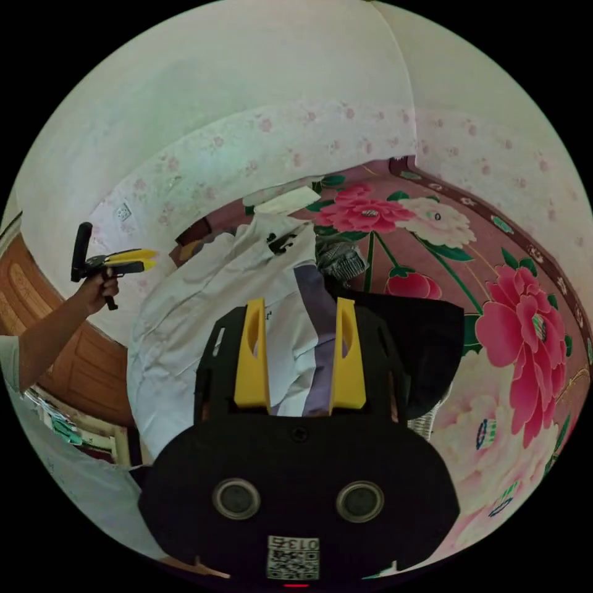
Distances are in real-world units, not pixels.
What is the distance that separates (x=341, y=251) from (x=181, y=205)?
3.485 feet

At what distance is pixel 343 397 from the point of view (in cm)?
6.1

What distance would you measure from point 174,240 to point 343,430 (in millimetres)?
1358

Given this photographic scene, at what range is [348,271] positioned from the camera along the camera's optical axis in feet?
1.471

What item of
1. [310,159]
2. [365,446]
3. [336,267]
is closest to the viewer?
[365,446]

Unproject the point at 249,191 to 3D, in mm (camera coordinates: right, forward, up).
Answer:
(-308, 951, 696)

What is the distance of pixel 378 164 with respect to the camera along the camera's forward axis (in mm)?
962

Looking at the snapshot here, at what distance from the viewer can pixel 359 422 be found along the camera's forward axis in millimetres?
47

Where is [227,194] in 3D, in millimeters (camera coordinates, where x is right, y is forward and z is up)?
(-444, 916, 667)

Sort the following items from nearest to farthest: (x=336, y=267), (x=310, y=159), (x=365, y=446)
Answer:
1. (x=365, y=446)
2. (x=336, y=267)
3. (x=310, y=159)

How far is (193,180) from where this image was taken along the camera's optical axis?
0.784 meters

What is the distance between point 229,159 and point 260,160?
19.3 cm

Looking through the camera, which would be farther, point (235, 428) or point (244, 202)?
point (244, 202)

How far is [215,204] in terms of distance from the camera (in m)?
0.930

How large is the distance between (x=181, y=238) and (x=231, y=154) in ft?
2.100

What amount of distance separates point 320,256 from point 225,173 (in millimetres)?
901

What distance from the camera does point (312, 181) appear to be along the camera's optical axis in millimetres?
1033

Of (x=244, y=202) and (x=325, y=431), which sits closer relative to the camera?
(x=325, y=431)

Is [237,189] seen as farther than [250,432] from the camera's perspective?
Yes

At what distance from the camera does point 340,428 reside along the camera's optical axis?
0.046 meters

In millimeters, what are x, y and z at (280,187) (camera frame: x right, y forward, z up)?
(-114, 990, 744)

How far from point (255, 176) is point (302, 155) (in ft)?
1.097

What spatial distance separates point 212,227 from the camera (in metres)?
1.019
